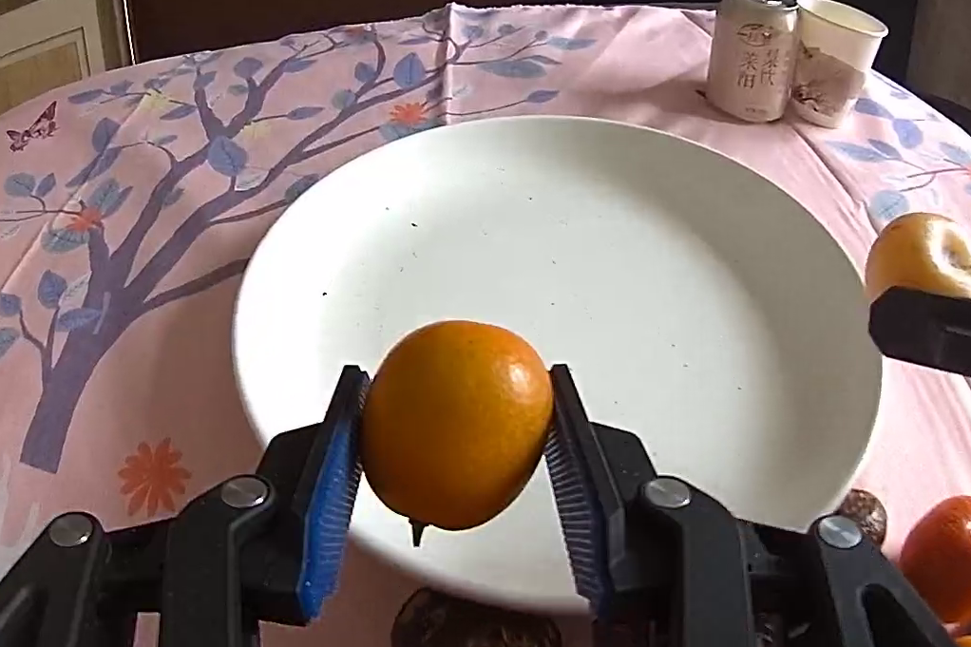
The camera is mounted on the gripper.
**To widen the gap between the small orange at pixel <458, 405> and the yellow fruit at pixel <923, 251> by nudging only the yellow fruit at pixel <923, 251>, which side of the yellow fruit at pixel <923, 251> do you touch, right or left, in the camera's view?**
left

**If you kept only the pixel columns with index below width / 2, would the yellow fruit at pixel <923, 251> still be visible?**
no

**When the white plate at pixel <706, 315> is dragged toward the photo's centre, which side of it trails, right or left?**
right

